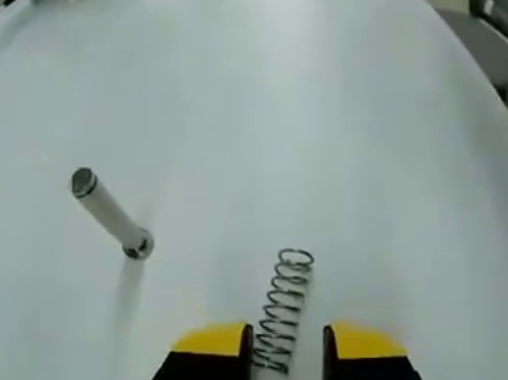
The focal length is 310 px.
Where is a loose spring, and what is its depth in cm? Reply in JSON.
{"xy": [283, 308], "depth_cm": 12.8}
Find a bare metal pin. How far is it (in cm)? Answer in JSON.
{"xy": [108, 213], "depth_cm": 11.2}
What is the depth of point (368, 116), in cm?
19.5
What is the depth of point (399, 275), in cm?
13.5
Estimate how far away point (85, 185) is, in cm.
9.7
